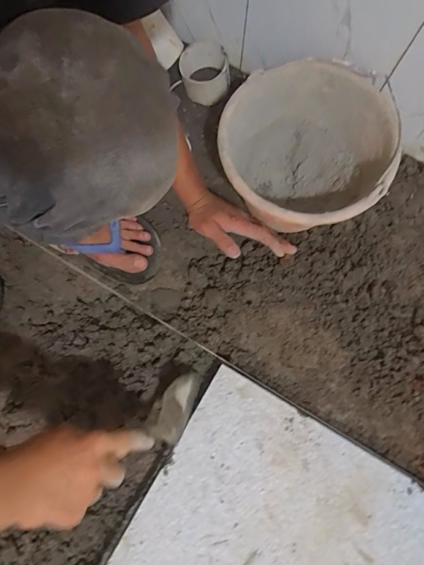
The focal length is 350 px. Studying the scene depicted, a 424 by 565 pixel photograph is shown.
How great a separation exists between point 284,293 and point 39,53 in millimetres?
469

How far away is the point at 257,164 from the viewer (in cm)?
57.5

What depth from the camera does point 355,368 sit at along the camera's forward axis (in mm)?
554

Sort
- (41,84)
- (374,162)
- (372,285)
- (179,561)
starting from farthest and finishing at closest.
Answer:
(372,285)
(374,162)
(179,561)
(41,84)

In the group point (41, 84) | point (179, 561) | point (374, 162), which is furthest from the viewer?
point (374, 162)

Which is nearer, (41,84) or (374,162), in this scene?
(41,84)

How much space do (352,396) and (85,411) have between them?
1.328 ft

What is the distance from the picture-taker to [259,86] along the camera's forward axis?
0.514 meters

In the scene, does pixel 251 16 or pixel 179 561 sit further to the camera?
pixel 251 16

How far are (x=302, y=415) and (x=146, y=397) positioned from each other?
0.763 ft

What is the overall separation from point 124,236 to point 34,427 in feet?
1.030

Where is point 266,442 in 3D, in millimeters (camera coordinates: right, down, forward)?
(80, 231, 502)

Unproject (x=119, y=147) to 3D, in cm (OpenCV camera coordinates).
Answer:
(-5.3, -7.7, 19.8)

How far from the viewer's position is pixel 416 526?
18.93 inches

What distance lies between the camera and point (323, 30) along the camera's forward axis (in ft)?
1.678

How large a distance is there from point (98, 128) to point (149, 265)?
1.240 feet

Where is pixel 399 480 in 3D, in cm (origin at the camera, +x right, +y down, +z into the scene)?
(26.6, 28.0, 49.0)

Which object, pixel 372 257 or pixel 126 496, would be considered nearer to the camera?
pixel 126 496

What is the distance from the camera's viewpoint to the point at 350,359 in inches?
22.00

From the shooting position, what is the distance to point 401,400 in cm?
54.5

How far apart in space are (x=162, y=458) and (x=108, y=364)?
0.525 ft

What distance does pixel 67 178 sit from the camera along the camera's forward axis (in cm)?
20.2

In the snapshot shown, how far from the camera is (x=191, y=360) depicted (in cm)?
54.8
